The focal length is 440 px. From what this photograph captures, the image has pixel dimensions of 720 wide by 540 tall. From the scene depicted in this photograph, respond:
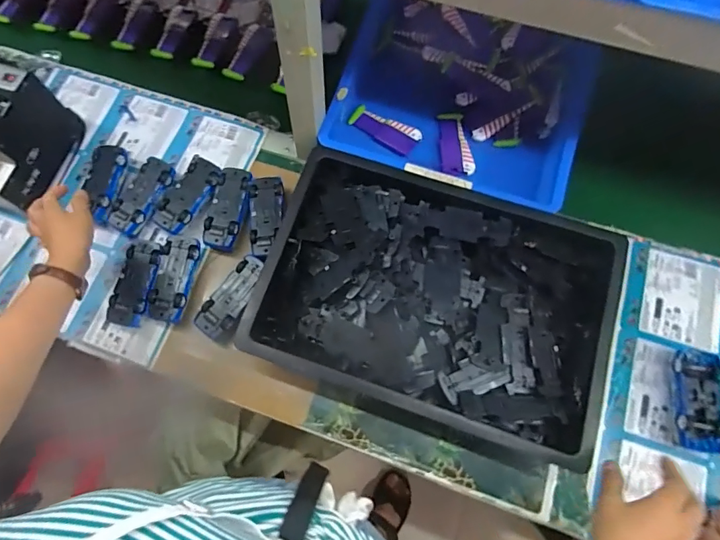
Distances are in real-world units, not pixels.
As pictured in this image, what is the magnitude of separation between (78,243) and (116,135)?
0.976 ft

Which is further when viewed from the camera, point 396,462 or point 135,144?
point 135,144

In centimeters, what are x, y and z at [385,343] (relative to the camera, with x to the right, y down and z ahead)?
(3.1, 9.4, 56.9)

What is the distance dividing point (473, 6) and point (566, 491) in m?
0.598

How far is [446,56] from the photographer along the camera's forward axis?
2.460 ft

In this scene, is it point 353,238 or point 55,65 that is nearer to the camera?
point 353,238

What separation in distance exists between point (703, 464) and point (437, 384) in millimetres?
385

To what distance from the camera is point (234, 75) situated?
76.7 cm

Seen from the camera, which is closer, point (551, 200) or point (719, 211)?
point (551, 200)

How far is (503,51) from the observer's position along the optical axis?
776 mm

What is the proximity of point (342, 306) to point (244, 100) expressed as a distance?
0.429 meters

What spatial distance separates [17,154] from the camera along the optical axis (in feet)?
2.080

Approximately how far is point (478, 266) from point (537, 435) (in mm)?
231

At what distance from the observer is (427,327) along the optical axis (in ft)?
1.990

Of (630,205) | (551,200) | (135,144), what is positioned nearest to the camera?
(551,200)

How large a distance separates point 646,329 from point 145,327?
2.437 ft

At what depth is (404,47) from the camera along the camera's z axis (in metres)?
0.786

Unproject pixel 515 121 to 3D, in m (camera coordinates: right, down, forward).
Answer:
(0.255, -0.247, 0.759)

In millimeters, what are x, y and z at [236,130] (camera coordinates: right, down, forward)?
(-215, -242, 751)

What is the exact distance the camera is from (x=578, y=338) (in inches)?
23.78

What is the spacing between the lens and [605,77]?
74.1 centimetres

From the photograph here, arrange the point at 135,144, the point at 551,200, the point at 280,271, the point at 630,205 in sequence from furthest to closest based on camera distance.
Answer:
the point at 630,205
the point at 135,144
the point at 551,200
the point at 280,271

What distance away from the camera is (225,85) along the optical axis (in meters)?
0.769
